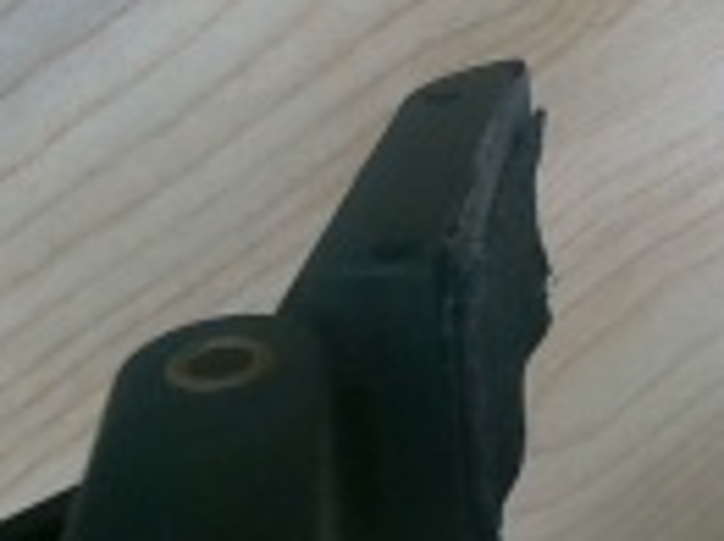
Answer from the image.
depth of the spot at (74, 173)
I need it in millimetres. No need to be exact. 197
What's the distance to the spot at (174, 383) from the camera position (millimetres)? No need to be exact. 80
Depth estimate for the spot at (345, 295), please. I need it in millimetres. No need to be exact. 84
